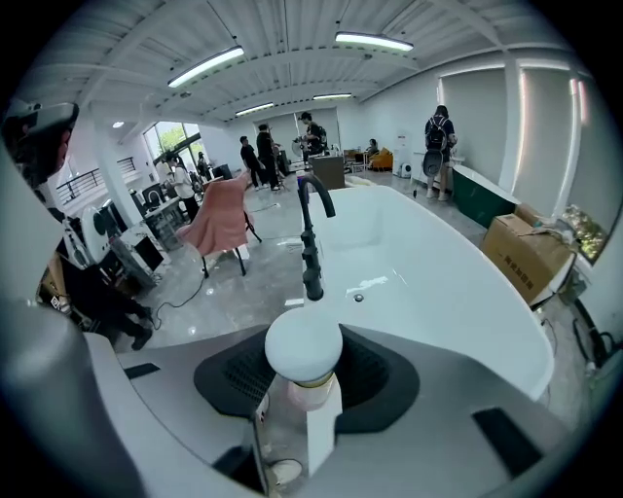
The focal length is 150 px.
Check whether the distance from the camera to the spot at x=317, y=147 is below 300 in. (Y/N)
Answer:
Y
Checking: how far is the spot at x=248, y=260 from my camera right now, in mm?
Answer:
1561 mm
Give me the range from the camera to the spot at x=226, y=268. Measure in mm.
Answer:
1501 mm
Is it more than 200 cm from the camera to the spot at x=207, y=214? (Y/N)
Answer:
N
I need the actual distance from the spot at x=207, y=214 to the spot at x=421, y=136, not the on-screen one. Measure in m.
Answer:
4.57 m
